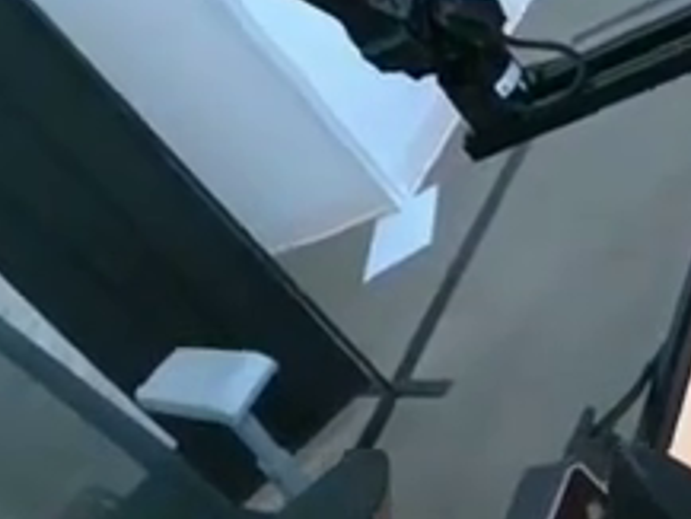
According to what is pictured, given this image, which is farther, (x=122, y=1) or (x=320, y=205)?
(x=320, y=205)

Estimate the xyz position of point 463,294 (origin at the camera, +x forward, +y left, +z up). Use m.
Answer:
(2.636, -0.305, -0.092)

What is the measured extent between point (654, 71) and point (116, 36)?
8.277ft

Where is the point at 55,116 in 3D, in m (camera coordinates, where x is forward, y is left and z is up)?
(2.184, 0.591, 0.291)

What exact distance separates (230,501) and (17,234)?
90.8 cm

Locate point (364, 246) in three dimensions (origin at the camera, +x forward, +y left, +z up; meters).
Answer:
(3.318, -0.067, 0.037)

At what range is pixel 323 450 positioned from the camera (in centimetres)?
248.6

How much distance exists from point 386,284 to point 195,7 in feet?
3.212

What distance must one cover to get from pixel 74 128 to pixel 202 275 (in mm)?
418

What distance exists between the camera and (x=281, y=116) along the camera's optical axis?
126.77 inches

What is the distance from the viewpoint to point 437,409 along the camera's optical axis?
2.289 meters

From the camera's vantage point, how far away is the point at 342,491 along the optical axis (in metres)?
0.090

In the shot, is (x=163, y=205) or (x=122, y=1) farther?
(x=122, y=1)

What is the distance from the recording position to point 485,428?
210.7cm

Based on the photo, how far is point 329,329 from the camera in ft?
8.235

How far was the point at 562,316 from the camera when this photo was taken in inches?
87.89

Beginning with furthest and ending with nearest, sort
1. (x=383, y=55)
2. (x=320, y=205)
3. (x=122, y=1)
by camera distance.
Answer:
(x=320, y=205)
(x=122, y=1)
(x=383, y=55)

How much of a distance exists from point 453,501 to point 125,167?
98.3cm

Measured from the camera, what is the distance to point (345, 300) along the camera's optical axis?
308.3cm

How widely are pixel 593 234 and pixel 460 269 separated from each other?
1.461ft

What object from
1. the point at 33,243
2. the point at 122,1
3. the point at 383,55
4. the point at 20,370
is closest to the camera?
the point at 383,55

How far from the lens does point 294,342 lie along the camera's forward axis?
2461 mm
